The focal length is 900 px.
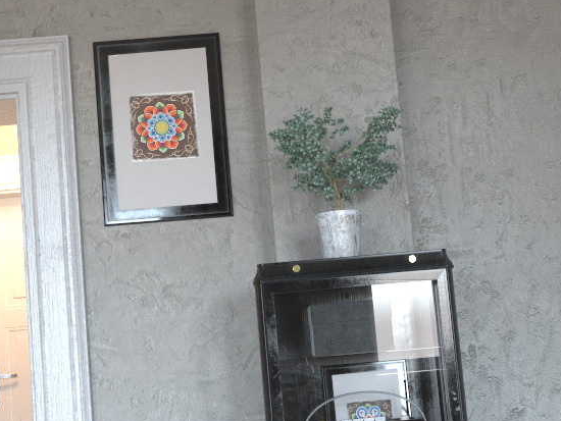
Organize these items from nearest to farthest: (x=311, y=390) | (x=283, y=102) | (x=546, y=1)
(x=311, y=390) → (x=283, y=102) → (x=546, y=1)

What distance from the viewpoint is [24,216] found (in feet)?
10.6

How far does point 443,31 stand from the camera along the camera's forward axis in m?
3.34

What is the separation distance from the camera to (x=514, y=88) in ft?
10.9

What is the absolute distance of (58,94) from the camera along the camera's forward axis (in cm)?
327

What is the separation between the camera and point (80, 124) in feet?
10.7

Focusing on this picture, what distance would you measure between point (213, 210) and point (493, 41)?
120cm

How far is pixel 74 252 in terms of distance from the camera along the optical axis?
10.5 ft

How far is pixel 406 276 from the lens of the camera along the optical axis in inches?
102

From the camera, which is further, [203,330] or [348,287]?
[203,330]

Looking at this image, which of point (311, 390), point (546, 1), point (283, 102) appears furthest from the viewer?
point (546, 1)

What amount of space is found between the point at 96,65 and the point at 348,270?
1310mm

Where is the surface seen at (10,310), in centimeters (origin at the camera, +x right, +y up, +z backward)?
(-153, -57, -513)

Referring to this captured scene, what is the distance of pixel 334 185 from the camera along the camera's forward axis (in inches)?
109

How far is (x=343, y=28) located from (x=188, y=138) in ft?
2.20

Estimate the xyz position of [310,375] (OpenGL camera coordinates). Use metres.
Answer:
(0.09, -0.47, -2.54)

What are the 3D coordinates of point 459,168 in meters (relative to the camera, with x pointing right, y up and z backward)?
(0.65, 0.15, -3.26)

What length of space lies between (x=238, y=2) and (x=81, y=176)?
856 mm

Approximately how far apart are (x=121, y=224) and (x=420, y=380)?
1248mm

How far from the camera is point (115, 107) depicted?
3276 millimetres

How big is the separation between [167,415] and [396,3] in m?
1.70

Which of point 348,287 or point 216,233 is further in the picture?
point 216,233

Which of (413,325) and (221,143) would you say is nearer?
(413,325)
